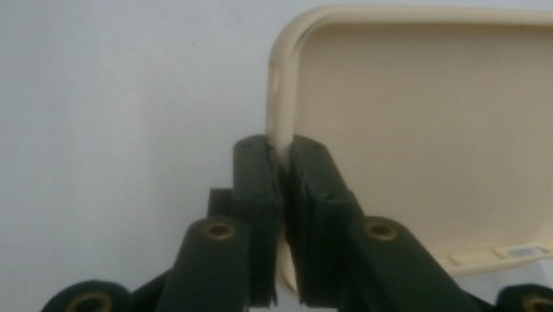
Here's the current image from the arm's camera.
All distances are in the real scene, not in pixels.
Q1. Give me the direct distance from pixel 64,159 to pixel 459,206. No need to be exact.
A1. 16 cm

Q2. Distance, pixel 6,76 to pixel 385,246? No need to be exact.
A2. 20 cm

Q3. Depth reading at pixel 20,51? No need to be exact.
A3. 19 cm

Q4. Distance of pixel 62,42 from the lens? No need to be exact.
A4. 20 cm

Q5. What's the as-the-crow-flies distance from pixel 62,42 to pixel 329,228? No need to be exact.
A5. 19 cm

